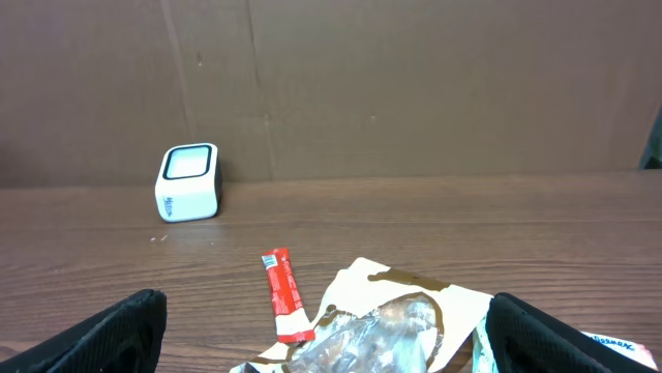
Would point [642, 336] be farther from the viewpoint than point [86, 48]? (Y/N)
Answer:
N
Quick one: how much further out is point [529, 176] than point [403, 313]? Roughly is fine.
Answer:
30 cm
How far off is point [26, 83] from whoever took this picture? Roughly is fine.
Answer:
62 cm
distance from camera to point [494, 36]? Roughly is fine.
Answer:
52 cm
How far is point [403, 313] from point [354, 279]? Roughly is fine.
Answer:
8 cm
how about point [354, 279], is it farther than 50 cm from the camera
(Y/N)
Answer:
N
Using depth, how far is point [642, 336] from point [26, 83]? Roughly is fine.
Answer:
96 cm
